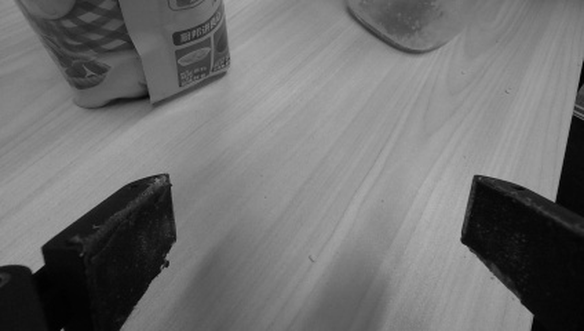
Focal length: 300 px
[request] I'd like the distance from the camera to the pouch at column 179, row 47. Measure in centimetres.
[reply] roughly 11.8cm
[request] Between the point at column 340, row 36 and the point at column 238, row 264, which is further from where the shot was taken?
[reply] the point at column 340, row 36
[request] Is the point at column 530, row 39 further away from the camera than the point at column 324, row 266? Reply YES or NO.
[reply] YES
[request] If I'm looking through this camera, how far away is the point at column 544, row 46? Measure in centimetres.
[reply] roughly 21.3cm
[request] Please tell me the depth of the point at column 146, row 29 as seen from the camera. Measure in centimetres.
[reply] roughly 10.3cm
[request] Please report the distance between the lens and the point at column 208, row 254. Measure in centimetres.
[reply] roughly 11.5cm
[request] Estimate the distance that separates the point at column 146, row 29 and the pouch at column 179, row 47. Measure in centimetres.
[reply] roughly 1.6cm
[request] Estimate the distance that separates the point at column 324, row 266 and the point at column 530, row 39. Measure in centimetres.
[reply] roughly 23.1cm
